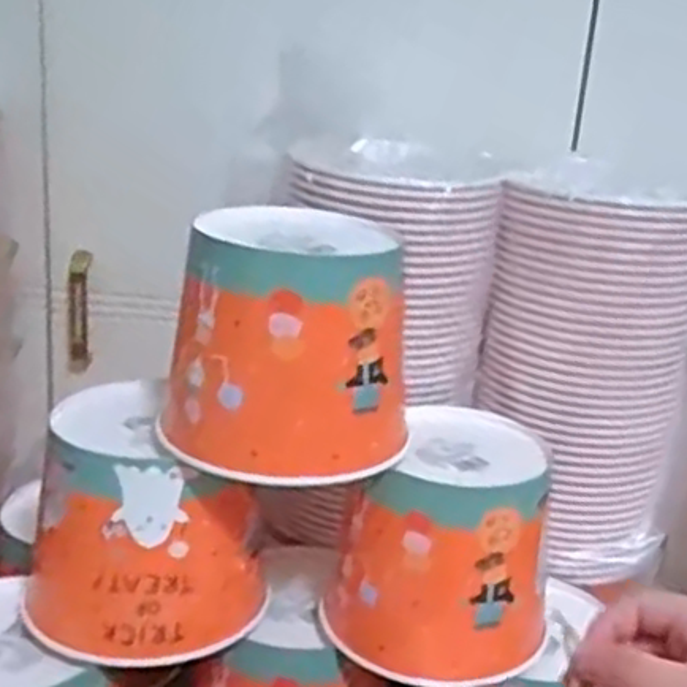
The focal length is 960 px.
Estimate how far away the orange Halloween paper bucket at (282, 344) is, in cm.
59.2
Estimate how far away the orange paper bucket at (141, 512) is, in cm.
61.8
